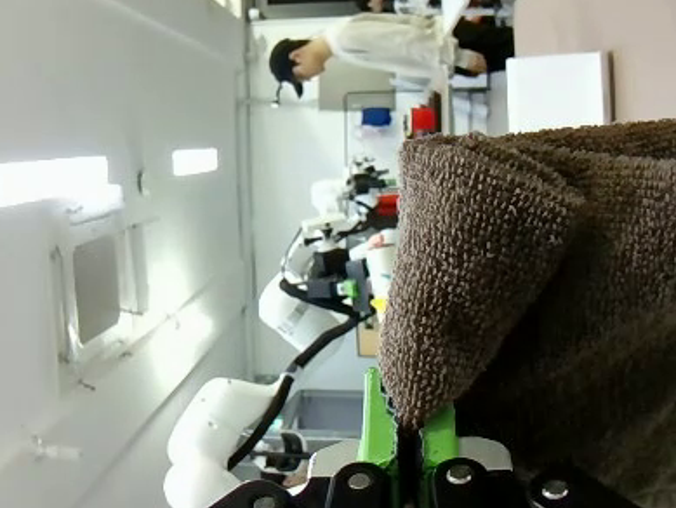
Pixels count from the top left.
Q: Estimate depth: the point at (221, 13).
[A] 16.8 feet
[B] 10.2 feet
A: A
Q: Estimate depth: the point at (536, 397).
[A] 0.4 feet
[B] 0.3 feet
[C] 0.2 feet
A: A
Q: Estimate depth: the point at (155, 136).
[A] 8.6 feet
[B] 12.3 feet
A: B
